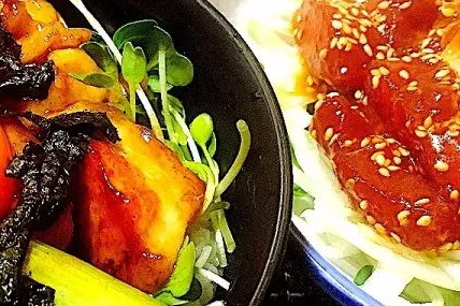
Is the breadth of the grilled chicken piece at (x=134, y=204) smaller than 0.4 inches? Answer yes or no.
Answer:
No
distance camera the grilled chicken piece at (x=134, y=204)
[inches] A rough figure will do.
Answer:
It's about 9 inches away.
